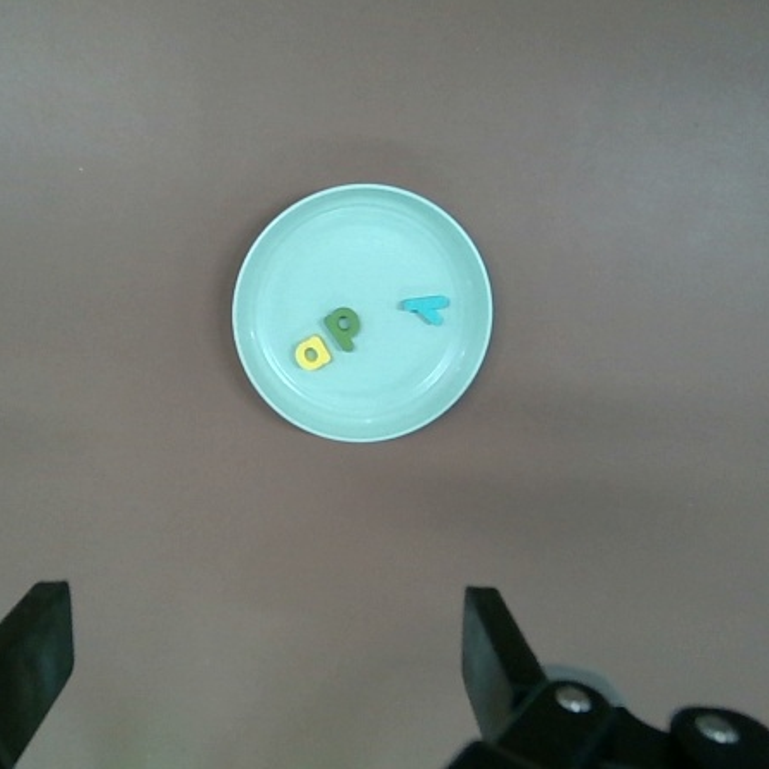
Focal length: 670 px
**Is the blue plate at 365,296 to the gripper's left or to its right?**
right

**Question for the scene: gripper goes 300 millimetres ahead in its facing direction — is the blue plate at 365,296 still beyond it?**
Yep.

